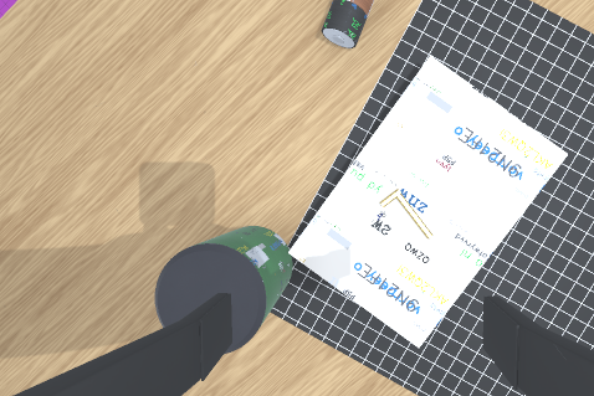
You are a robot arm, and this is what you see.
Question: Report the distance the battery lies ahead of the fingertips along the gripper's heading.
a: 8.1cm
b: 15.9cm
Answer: b

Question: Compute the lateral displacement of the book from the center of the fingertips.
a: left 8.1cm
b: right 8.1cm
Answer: b

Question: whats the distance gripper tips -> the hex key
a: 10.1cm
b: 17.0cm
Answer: b

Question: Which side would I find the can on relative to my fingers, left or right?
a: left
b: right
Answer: a

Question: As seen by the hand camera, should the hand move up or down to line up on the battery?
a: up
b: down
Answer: a

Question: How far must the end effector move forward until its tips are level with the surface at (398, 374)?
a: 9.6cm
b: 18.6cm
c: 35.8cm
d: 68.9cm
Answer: b

